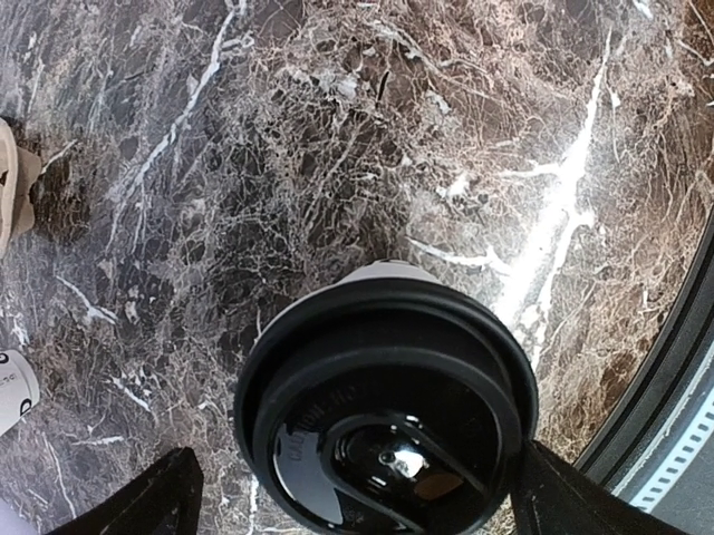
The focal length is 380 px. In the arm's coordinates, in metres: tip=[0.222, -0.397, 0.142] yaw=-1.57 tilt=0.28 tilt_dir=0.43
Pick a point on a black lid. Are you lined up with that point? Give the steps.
Black lid: at (385, 396)
Where the gripper would land: (356, 471)
Offset right in the image ~ 0.007 m
Offset up in the image ~ 0.026 m
Image right, in the arm's axes = (cos(yaw), sin(yaw)) = (cos(-1.57), sin(-1.57)) = (0.001, -1.000)
Image up, in the arm's axes = (-sin(yaw), cos(yaw)) = (1.000, 0.001)
Move = offset right * image right + offset up * image up = 0.007 * (0.001, -1.000) + 0.026 * (1.000, 0.001) = (0.026, -0.007) m
New position = tip + move = (0.222, -0.397) + (0.026, -0.007) = (0.248, -0.404) m
Distance to move = sqrt(0.026**2 + (-0.007)**2) = 0.027 m
Lined up (within 0.02 m)? 0.027 >= 0.02, so no
